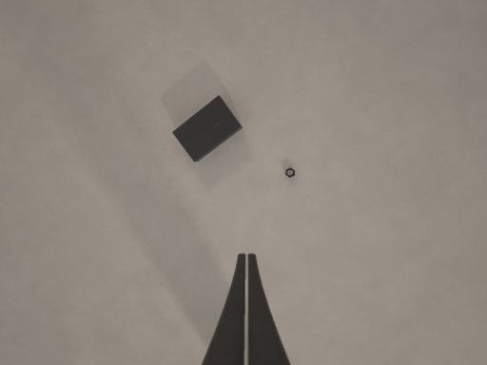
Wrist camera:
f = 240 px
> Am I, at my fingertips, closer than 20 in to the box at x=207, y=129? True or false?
True
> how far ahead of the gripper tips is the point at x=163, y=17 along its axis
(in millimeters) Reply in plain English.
The axial distance from the jaws to the point at x=163, y=17 is 272 mm.
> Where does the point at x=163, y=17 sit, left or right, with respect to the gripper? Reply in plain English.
With respect to the fingers, the point at x=163, y=17 is located on the left.
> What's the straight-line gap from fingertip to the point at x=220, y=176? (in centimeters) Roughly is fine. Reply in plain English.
The distance separating the point at x=220, y=176 from the fingertips is 27 cm.
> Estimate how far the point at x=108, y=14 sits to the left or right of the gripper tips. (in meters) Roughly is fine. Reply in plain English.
The sideways correction needed to align the end effector with the point at x=108, y=14 is 0.20 m left.
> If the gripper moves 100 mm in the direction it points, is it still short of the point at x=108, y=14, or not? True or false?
True
